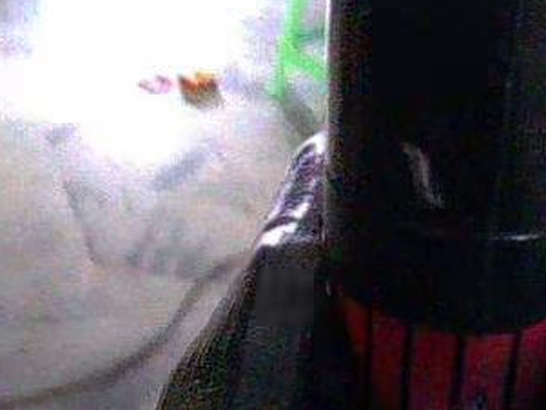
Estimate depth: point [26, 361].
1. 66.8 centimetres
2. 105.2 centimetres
2
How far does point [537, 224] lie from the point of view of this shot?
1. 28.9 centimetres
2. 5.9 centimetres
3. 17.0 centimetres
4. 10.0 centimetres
2
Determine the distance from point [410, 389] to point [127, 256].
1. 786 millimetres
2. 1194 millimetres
2
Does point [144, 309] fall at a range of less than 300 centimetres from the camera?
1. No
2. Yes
2
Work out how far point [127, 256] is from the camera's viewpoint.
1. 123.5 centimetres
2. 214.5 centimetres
1
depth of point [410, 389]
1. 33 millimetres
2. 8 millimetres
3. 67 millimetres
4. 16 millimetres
3
